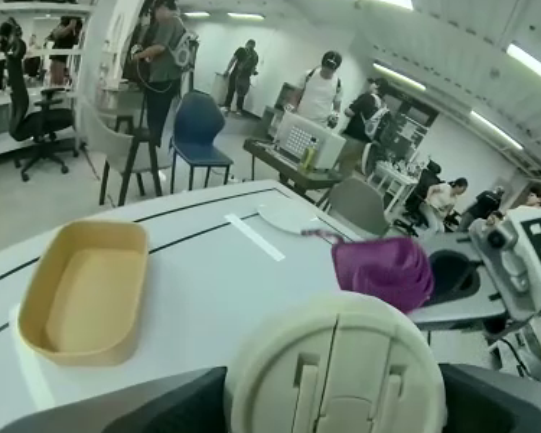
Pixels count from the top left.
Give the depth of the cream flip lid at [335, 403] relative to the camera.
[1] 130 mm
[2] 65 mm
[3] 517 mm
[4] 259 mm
2

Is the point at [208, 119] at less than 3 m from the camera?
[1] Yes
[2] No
1

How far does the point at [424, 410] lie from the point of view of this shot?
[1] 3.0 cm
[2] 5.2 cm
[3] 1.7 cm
2

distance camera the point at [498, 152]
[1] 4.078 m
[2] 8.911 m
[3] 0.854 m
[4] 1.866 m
1

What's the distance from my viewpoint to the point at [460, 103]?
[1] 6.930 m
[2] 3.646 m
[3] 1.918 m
2

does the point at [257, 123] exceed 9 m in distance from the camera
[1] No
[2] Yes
1

